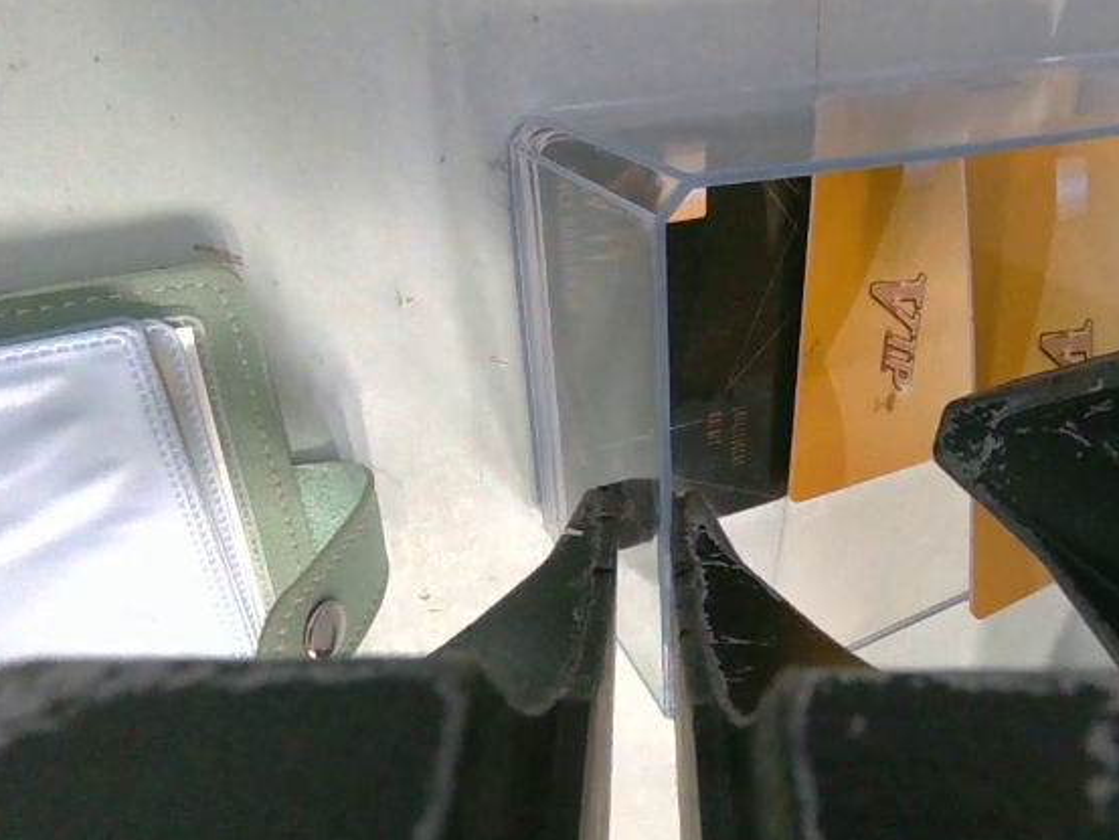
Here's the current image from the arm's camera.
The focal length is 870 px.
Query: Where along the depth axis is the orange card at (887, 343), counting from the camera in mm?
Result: 189 mm, roughly.
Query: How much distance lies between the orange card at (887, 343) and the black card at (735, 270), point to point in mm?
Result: It comes to 44 mm.
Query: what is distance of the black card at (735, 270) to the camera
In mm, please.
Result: About 165 mm from the camera.
